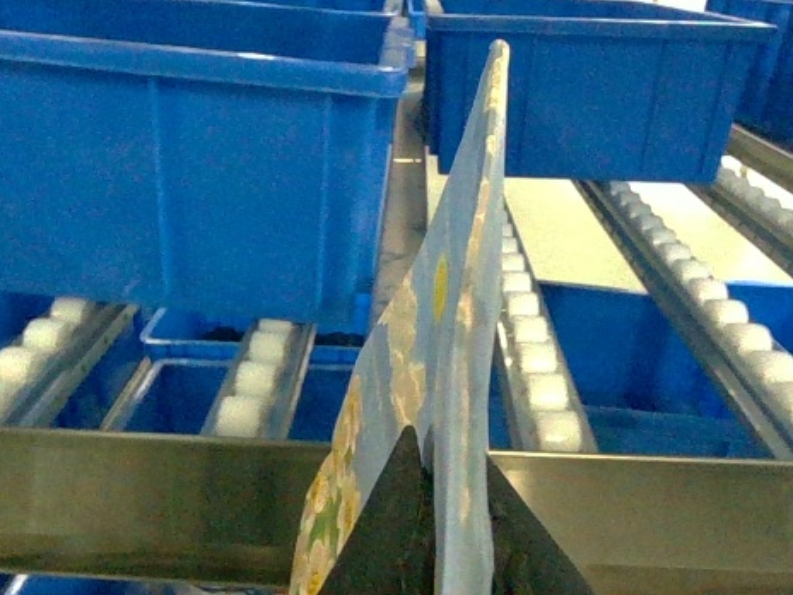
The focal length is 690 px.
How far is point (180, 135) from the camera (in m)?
0.399
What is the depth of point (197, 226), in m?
0.427
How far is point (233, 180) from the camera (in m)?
0.411
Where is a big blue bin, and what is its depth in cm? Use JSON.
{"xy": [650, 118], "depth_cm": 73.6}
